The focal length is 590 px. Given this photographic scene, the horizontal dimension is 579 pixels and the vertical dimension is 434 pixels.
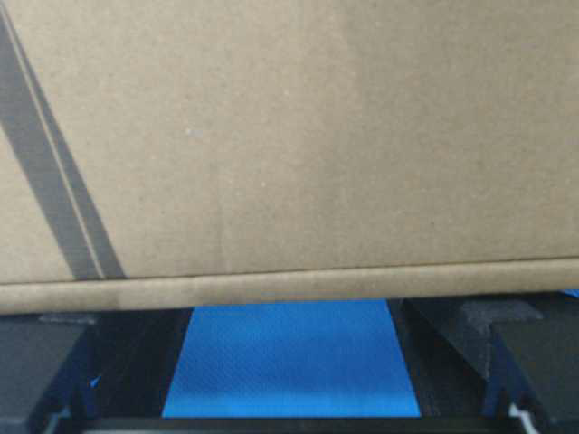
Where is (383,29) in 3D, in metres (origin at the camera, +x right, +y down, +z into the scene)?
(0.012, -0.024, 0.071)

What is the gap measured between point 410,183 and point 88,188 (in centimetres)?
4.4

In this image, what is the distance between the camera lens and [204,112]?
0.247 feet

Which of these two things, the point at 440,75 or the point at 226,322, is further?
the point at 226,322

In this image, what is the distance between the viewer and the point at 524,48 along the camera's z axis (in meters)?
0.073

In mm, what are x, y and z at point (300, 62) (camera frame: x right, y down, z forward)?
(2, -20, 72)

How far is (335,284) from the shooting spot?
8.8cm

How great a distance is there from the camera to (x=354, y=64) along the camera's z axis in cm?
7.3

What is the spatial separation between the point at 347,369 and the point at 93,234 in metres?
0.123

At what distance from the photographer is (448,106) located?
0.076 metres

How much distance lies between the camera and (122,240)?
0.275 feet

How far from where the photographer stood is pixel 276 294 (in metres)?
0.088

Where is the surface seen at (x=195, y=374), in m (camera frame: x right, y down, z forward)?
(-0.029, 0.048, 0.188)

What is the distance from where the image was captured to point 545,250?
3.42 inches

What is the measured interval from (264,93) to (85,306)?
42mm

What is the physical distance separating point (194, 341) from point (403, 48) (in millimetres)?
135

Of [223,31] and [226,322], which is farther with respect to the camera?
[226,322]

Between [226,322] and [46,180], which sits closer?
[46,180]

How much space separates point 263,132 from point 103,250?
29 millimetres

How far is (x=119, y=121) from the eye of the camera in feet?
0.248

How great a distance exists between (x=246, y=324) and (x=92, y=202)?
0.110 m
